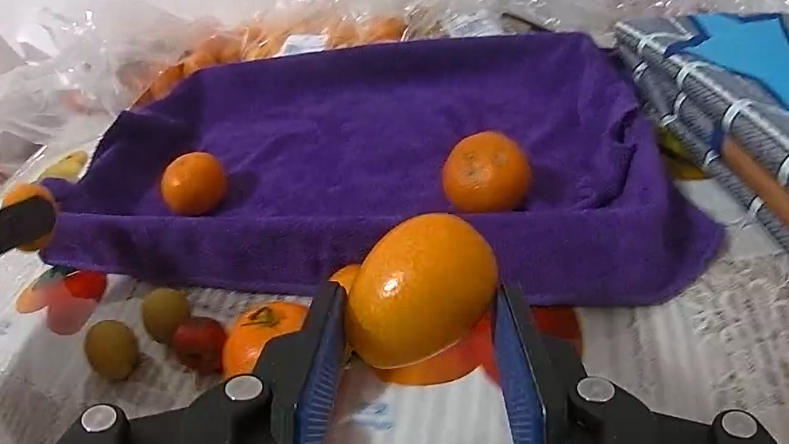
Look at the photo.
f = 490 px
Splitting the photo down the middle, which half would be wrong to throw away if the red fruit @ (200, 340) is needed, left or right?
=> left
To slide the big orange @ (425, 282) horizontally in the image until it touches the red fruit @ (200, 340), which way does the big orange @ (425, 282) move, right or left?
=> left
